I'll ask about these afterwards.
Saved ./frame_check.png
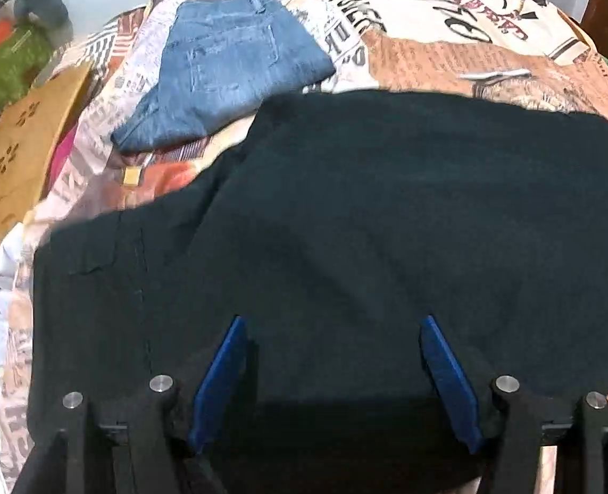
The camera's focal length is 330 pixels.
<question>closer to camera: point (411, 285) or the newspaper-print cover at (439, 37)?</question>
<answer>Point (411, 285).</answer>
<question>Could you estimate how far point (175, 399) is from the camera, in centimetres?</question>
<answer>6.9 centimetres.</answer>
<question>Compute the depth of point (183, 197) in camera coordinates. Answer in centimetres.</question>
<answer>21.9 centimetres.</answer>
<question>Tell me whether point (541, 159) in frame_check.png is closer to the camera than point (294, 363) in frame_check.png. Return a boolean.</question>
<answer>False</answer>
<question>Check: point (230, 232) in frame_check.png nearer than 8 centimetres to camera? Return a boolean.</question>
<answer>False</answer>
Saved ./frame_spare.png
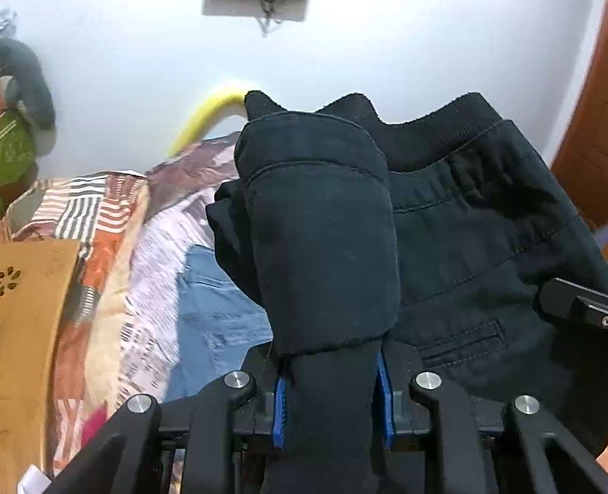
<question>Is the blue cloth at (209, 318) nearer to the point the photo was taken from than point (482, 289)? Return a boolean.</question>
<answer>False</answer>
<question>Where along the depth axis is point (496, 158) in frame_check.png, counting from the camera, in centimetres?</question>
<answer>17.4 centimetres.</answer>
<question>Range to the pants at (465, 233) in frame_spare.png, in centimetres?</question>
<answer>14.9 centimetres.</answer>
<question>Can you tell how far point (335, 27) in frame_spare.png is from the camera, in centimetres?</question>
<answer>116.0 centimetres.</answer>
